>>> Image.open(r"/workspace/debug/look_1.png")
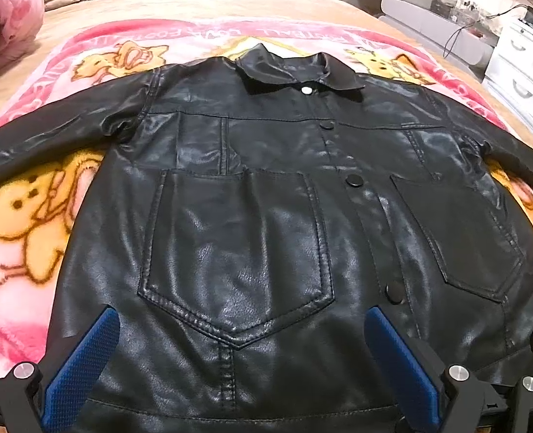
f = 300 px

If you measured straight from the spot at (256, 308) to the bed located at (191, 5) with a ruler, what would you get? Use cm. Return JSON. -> {"estimate_cm": 119.3}
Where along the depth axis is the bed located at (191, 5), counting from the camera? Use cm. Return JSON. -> {"estimate_cm": 93.7}
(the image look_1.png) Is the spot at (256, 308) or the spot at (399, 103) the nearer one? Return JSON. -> {"estimate": "spot at (256, 308)"}
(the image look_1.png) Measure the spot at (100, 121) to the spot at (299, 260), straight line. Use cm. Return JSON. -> {"estimate_cm": 24.6}
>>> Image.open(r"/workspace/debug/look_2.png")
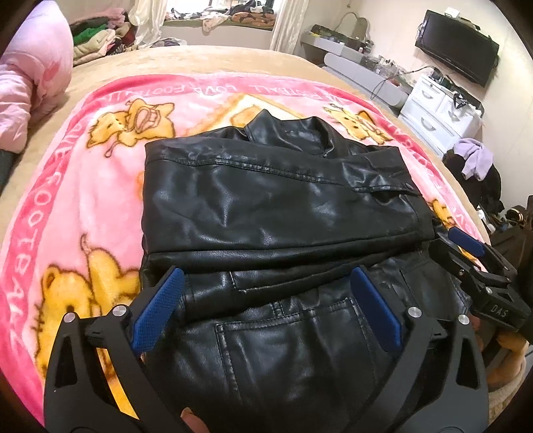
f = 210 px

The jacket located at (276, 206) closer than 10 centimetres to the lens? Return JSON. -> {"estimate": false}
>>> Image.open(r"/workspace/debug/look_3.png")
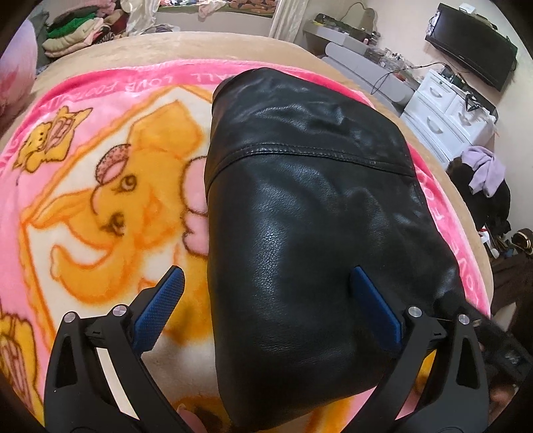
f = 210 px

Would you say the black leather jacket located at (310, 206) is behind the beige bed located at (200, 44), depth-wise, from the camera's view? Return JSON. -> {"estimate": false}
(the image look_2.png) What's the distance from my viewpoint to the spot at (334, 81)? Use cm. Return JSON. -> {"estimate_cm": 89.7}
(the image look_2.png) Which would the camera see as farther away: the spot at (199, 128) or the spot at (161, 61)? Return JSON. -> {"estimate": "spot at (161, 61)"}
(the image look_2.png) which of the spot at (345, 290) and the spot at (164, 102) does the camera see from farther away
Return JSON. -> {"estimate": "spot at (164, 102)"}
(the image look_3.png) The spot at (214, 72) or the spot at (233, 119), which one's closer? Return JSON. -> {"estimate": "spot at (233, 119)"}
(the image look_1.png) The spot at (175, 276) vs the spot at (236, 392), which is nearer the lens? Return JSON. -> {"estimate": "spot at (236, 392)"}
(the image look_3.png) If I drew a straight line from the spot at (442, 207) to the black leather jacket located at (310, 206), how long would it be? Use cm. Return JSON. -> {"estimate_cm": 40.2}
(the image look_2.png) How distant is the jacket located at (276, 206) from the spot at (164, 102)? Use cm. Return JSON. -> {"estimate_cm": 38.7}
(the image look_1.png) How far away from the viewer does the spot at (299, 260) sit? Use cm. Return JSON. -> {"estimate_cm": 20.6}
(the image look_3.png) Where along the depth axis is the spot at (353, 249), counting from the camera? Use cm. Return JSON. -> {"estimate_cm": 11.2}
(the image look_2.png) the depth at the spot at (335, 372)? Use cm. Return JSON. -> {"estimate_cm": 12.6}
